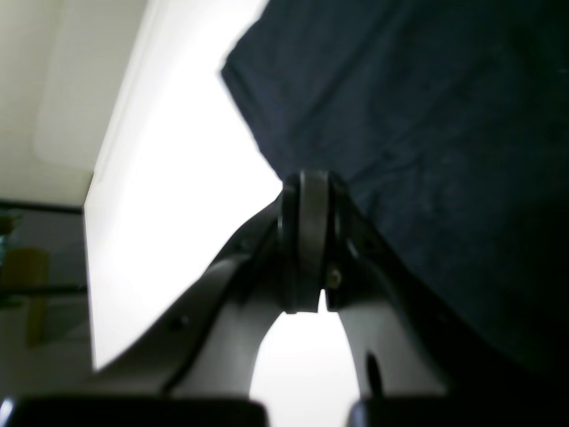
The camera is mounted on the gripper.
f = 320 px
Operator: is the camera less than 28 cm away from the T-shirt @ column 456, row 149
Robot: yes
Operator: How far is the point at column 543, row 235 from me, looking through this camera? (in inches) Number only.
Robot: 5.1
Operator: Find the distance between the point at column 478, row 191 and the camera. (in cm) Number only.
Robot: 15.2
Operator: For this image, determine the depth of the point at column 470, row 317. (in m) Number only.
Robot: 0.148
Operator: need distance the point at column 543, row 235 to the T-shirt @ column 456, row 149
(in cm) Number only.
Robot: 5.8
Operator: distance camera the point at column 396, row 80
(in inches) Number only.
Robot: 7.5
